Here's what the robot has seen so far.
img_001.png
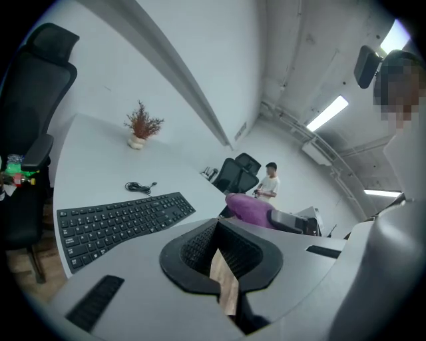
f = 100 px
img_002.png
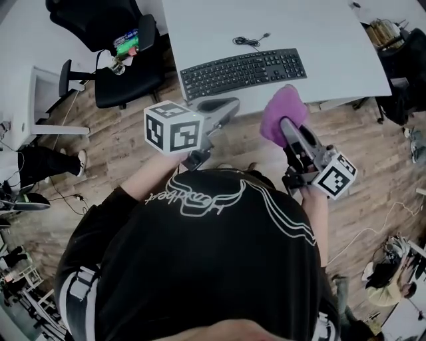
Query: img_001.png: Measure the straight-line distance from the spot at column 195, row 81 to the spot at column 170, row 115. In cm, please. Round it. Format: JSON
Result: {"result_cm": 45}
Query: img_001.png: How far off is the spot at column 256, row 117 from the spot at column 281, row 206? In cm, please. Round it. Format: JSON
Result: {"result_cm": 311}
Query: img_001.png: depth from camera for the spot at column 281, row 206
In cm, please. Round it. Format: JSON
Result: {"result_cm": 284}
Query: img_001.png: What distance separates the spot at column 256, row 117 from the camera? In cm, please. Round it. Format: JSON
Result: {"result_cm": 308}
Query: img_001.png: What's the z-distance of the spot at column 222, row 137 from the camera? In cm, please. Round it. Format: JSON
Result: {"result_cm": 236}
